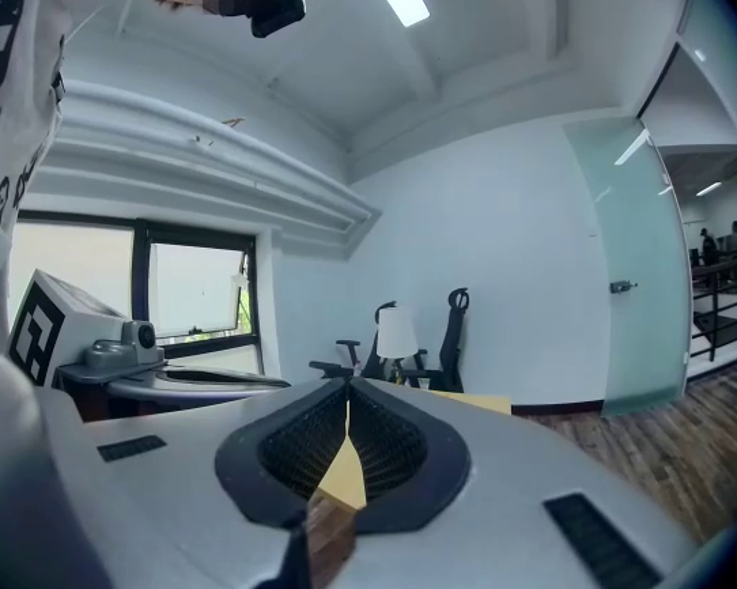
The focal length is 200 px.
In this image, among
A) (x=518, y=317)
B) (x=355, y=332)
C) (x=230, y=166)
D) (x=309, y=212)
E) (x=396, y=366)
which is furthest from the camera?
(x=355, y=332)

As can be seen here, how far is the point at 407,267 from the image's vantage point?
75.06 inches

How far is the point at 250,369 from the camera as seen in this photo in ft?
5.12

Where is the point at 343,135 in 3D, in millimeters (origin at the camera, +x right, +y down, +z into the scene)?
(-283, -2026, 2177)

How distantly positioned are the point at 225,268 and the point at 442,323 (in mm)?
1938

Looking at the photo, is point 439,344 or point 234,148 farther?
point 439,344

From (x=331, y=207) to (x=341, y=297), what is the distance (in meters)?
0.92

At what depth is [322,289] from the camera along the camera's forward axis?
6.390 feet

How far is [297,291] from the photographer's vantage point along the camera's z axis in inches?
67.08

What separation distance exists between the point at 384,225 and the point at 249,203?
4.173ft

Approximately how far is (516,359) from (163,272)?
276.5 centimetres

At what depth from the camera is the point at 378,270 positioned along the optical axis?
2071 mm

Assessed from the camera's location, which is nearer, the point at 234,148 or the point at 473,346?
the point at 234,148

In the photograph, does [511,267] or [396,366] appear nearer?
[396,366]

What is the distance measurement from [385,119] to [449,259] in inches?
72.13

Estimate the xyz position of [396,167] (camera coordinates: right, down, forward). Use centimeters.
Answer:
(31.0, -129.4, 189.8)

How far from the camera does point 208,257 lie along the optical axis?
136.0cm

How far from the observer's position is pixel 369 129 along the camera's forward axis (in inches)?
81.30

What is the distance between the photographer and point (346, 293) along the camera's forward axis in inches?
87.16

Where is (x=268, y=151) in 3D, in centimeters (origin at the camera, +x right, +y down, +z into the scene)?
(-55.5, -80.9, 92.3)

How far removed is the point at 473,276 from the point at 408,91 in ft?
6.90

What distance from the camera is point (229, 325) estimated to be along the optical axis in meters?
1.64

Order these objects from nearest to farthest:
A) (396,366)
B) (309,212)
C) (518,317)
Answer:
(396,366) < (518,317) < (309,212)
